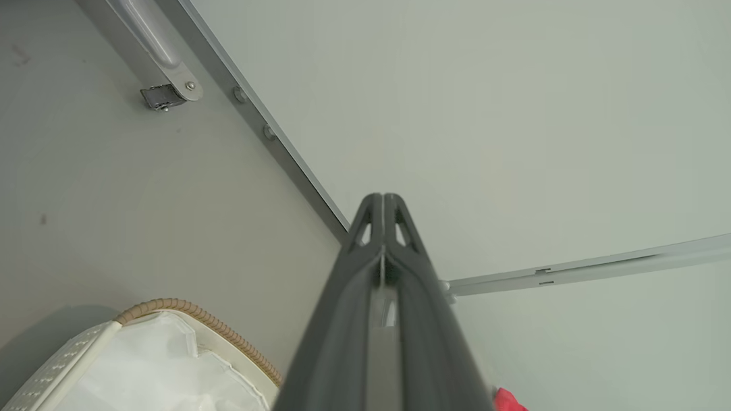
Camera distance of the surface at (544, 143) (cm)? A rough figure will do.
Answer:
59 cm
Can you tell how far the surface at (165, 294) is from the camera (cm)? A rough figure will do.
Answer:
49 cm
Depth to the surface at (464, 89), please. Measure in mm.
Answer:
549 mm
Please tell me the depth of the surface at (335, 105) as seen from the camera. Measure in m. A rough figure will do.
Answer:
0.62 m
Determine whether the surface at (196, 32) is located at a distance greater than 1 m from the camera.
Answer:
no
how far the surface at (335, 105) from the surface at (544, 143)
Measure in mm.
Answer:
392 mm
